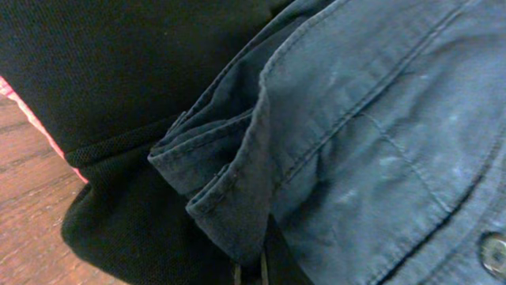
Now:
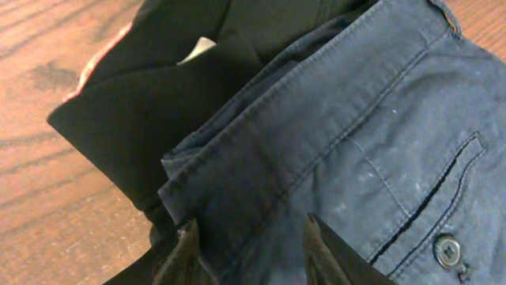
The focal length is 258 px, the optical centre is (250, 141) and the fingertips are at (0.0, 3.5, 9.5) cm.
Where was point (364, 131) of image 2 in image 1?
[382, 103]
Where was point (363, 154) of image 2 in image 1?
[381, 132]
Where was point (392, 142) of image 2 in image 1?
[419, 116]
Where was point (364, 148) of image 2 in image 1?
[383, 124]
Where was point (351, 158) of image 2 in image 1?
[365, 137]
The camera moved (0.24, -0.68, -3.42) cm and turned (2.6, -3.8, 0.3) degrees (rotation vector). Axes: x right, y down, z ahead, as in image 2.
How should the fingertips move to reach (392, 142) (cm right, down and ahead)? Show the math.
Match in image 1: (419, 116)
Lens distortion: small
With the camera's turn undone = (419, 116) rotated by (-2.6, 3.8, -0.3) degrees = (444, 126)
Disparity in x = 444 - 392 = 52 px
Pixels from centre = 444 - 250 = 194 px
Depth = (focal length * move right - pixels from centre * move ahead) / disparity = (258 * 0.24 - 194 * (-3.42)) / 52 = (61.92 - (-663.48)) / 52 = 725.4 / 52 = 13.9 cm
Right of the camera = (x - centre x) * depth / focal length = (392 - 250) * 13.9 / 258 = 7.7 cm
Down from the camera = (y - centre y) * depth / focal length = (142 - 141) * 13.9 / 258 = 0.1 cm
Offset = (right, down, depth) - fingertips = (7.7, 0.1, 13.9) - (0.0, 3.5, 9.5) = (7.7, -3.4, 4.4) cm
Is that point where the fingertips would close? no
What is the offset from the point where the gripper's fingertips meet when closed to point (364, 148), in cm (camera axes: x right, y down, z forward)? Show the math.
Match in image 1: (383, 124)
Lens distortion: small
With the camera's turn undone = (383, 124) rotated by (-2.6, 3.8, -0.3) degrees = (405, 135)
Disparity in x = 405 - 364 = 41 px
Pixels from centre = 405 - 250 = 155 px
Depth = (focal length * move right - pixels from centre * move ahead) / disparity = (258 * 0.24 - 155 * (-3.42)) / 41 = (61.92 - (-530.1)) / 41 = 592.02 / 41 = 14.4 cm
Right of the camera = (x - centre x) * depth / focal length = (364 - 250) * 14.4 / 258 = 6.4 cm
Down from the camera = (y - centre y) * depth / focal length = (148 - 141) * 14.4 / 258 = 0.4 cm
Offset = (right, down, depth) - fingertips = (6.4, 0.4, 14.4) - (0.0, 3.5, 9.5) = (6.4, -3.1, 4.9) cm
Is that point where the fingertips would close? no
